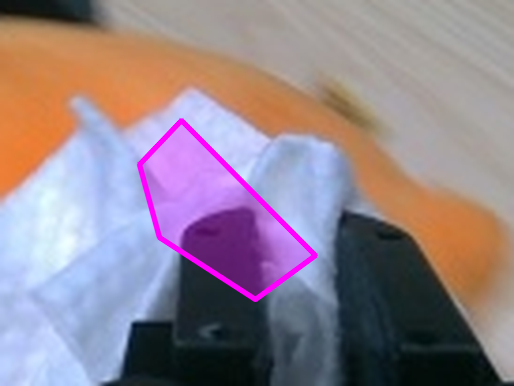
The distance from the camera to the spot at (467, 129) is 25.9 cm.
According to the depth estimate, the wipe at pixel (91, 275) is 9.6 cm from the camera.
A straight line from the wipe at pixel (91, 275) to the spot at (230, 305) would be 2.5 cm long.
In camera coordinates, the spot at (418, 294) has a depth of 8.1 cm.
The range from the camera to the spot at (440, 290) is 8.3 cm.
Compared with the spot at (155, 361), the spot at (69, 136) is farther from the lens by 4.2 cm.
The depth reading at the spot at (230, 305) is 7.7 cm.
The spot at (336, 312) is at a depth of 8.9 cm.
